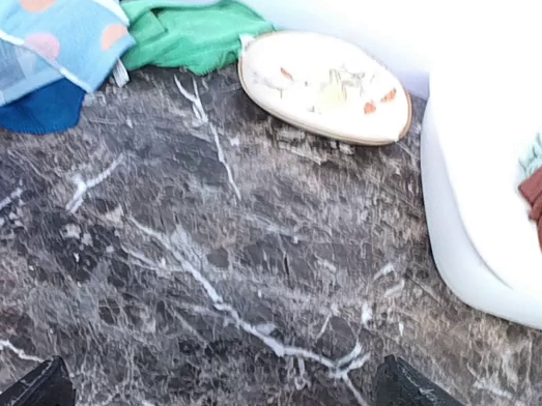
**Question:** Left or right: which lateral move takes the gripper away from the cloth at <176, 34>?
**Answer:** right

**Question:** Which direction, right or left, gets the light blue towel at <43, 8> over to the cloth at <176, 34>?
**Answer:** right

**Question:** Determine whether a 260 mm forward translation of the gripper leaves the fingertips short of the point level with the light blue towel at <43, 8>.
**Answer:** yes

**Question:** If the gripper were moved 700 mm forward, would its fingertips pass beyond the cloth at <176, 34>?
**Answer:** yes

